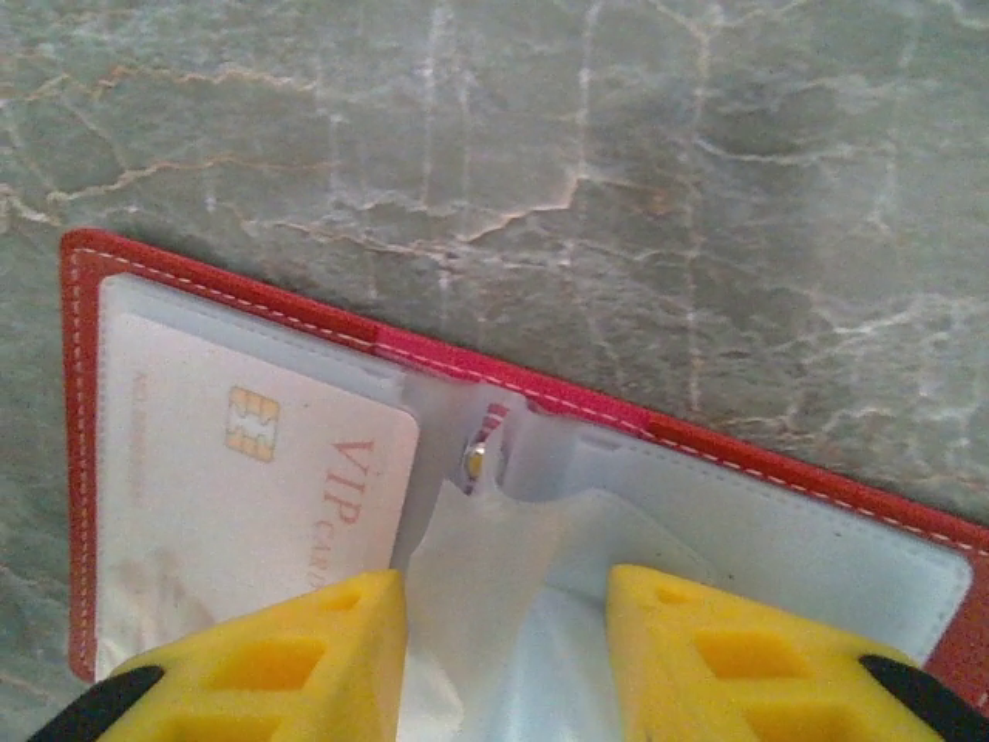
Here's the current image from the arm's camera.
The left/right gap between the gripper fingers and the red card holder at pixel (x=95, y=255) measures 7.4cm left.
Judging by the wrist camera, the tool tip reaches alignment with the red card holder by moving up.
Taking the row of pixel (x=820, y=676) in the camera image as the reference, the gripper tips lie above it.
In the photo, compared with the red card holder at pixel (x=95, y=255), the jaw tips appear lower.
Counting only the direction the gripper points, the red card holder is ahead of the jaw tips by 3.8cm.
